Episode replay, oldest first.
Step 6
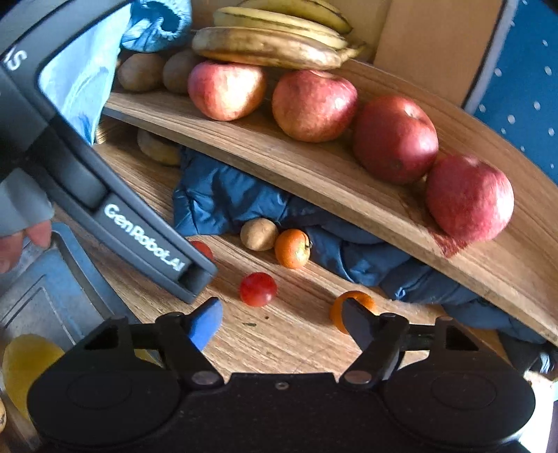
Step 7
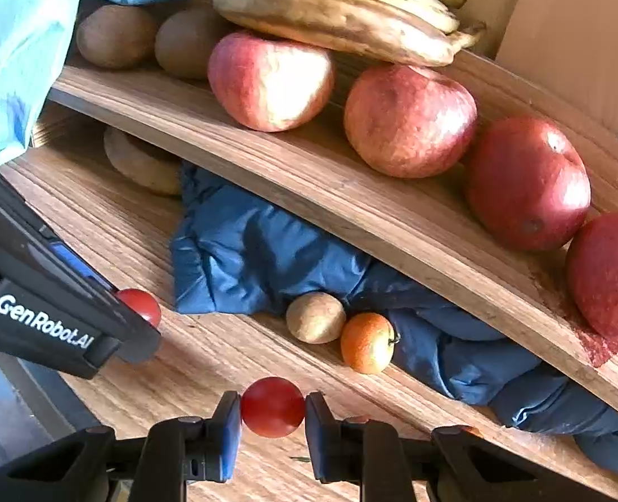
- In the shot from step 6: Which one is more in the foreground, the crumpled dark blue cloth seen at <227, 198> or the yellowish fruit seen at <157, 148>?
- The crumpled dark blue cloth.
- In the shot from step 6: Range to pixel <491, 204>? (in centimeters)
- About 12.3 cm.
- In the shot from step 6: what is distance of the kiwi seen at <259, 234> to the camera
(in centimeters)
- About 19.7 cm.
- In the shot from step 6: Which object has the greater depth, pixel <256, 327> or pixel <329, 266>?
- Pixel <329, 266>.
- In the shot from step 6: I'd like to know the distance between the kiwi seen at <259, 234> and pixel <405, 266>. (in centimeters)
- About 11.6 cm.
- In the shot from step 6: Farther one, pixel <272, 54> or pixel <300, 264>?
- Pixel <300, 264>.
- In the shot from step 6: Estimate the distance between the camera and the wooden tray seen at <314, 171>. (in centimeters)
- About 18.0 cm.
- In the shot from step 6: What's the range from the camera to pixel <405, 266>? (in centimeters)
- About 18.7 cm.
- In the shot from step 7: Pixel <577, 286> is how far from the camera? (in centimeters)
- About 17.1 cm.
